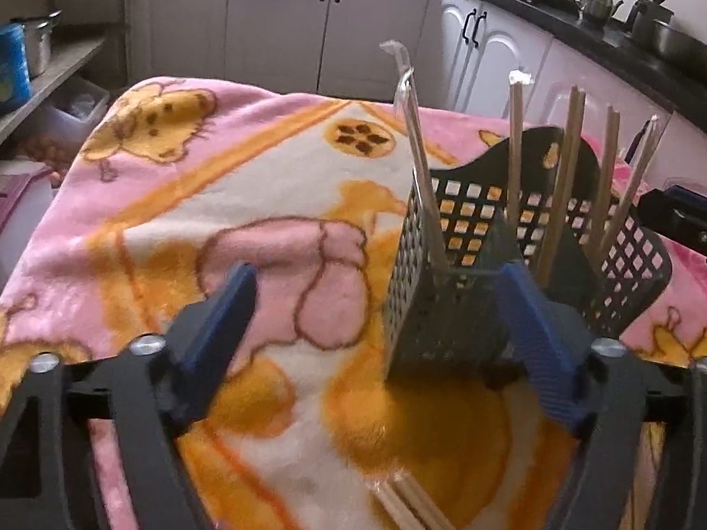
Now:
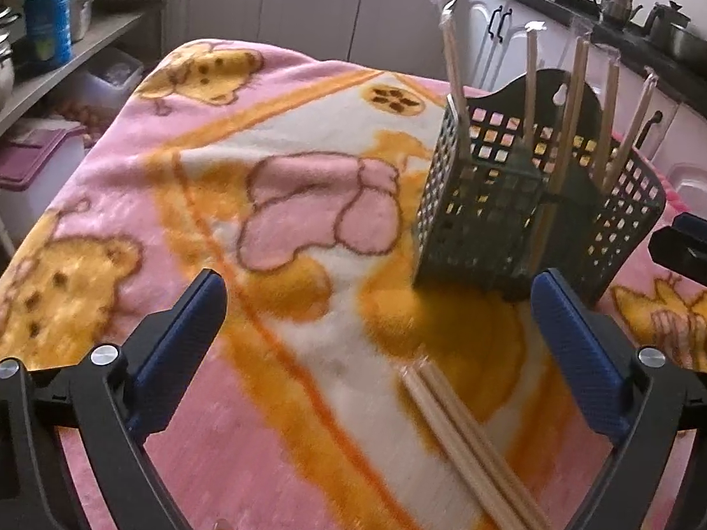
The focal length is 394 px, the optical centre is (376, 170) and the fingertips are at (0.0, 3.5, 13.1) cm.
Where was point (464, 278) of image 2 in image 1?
[442, 370]
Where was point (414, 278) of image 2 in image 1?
[386, 374]
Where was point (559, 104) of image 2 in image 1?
[549, 167]
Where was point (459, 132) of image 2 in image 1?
[428, 223]
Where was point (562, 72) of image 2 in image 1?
[551, 127]
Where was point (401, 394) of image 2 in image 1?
[376, 509]
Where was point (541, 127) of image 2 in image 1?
[528, 194]
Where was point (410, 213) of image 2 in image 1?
[380, 289]
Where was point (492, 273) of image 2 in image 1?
[473, 363]
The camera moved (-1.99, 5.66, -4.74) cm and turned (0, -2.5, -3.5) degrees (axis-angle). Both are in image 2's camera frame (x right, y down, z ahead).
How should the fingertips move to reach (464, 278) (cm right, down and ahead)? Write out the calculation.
In image 1: (442, 370)
Lens distortion: too large to triangulate
Depth by eye ≈ 28.7 cm
Right of the camera ≈ 6.7 cm
Down from the camera ≈ 8.3 cm
Offset = (right, down, depth) - fingertips = (6.7, 8.3, 28.7) - (0.0, 3.5, 13.1) = (6.7, 4.8, 15.6) cm
If I closed now, would that point be between the fingertips? no
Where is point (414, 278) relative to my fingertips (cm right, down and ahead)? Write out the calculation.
In image 1: (386, 374)
Lens distortion: too large to triangulate
Depth by eye ≈ 28.2 cm
Right of the camera ≈ 2.9 cm
Down from the camera ≈ 8.0 cm
Offset = (right, down, depth) - fingertips = (2.9, 8.0, 28.2) - (0.0, 3.5, 13.1) = (2.9, 4.5, 15.1) cm
If I closed now, would that point be between the fingertips? no
